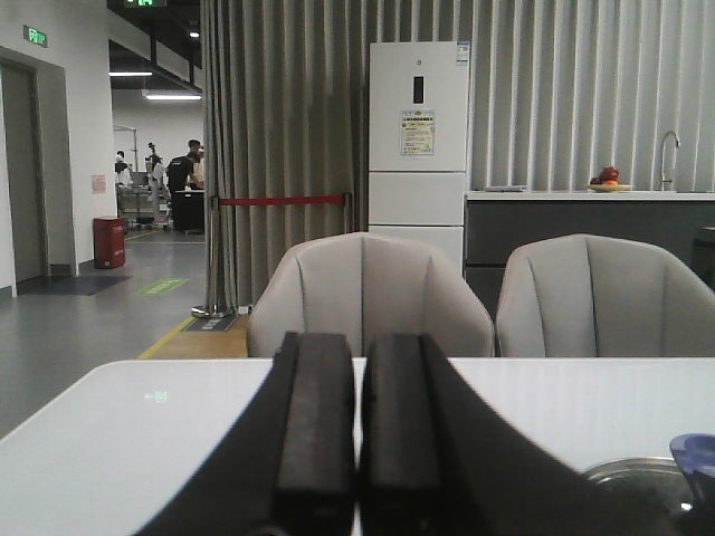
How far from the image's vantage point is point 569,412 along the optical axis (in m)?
0.687

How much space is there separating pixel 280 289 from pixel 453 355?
1.195 ft

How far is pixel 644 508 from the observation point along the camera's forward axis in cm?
6.8

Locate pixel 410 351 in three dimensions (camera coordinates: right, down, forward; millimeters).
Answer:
(10, 22, 110)

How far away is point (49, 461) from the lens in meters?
0.548

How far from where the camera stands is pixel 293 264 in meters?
1.137

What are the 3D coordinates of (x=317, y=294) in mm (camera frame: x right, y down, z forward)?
(-84, 106, 1137)

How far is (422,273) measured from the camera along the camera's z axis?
3.786 ft

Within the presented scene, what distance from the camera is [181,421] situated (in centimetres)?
64.3

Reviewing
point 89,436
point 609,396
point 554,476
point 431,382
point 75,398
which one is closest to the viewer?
point 554,476

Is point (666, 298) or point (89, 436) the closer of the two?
point (89, 436)

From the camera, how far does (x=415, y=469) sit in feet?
0.260

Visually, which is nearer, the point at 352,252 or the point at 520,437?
the point at 520,437

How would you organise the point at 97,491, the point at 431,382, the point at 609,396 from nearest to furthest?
the point at 431,382
the point at 97,491
the point at 609,396

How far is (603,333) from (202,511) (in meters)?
1.248

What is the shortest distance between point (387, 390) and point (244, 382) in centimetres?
69.3

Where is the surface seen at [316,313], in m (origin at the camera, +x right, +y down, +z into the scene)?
(-0.086, 0.145, 1.131)

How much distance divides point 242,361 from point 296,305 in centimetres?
28.0

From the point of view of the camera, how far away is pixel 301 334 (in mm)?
113

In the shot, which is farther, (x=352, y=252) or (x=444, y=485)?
(x=352, y=252)

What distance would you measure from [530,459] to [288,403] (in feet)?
0.123

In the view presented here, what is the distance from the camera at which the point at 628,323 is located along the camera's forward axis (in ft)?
3.807

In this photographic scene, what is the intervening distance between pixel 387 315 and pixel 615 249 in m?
0.524
